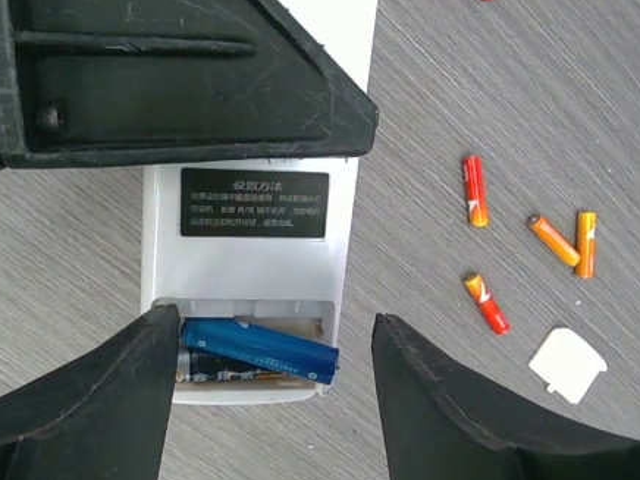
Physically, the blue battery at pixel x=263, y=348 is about 4.0 cm in length.
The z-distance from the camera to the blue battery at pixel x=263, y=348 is 14.6 cm.
